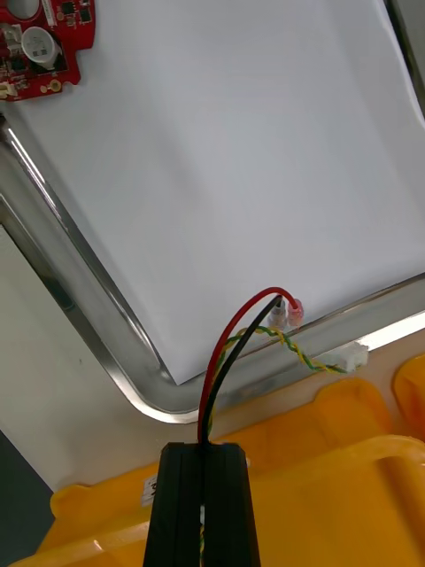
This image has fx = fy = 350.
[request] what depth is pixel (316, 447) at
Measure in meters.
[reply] 0.210
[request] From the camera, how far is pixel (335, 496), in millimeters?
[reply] 288
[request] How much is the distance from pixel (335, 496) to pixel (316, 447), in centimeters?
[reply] 11.8
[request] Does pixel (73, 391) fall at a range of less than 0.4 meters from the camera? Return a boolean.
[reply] true
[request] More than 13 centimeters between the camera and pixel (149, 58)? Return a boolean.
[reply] true
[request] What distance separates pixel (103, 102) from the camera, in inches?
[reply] 7.9
